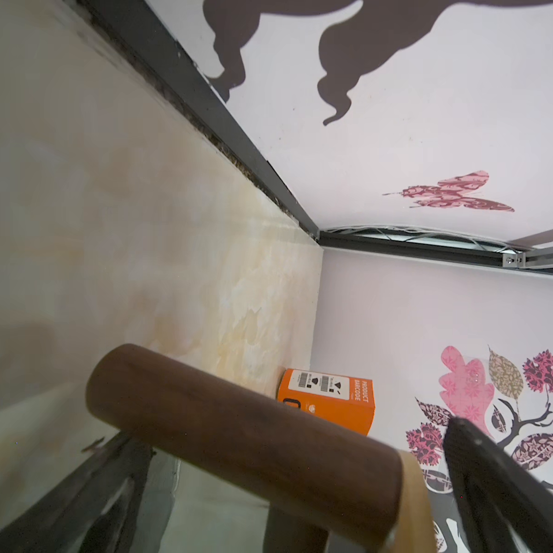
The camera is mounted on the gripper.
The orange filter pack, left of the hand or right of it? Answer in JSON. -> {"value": "right"}
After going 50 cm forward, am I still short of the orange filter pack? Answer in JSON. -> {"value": false}
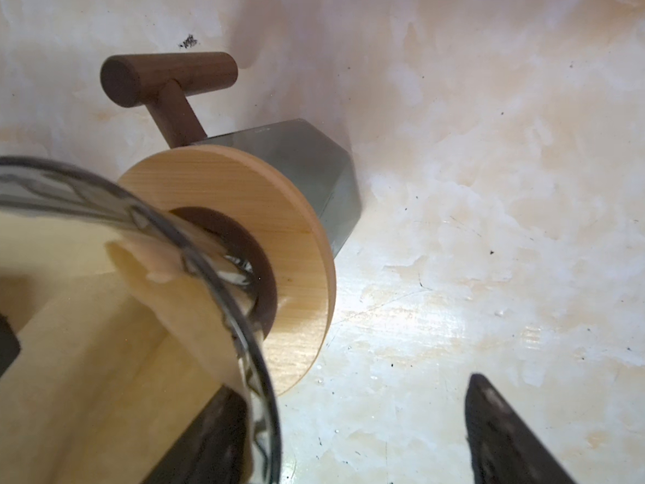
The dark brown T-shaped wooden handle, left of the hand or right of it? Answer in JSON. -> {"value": "left"}
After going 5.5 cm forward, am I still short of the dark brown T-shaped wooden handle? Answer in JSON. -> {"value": true}
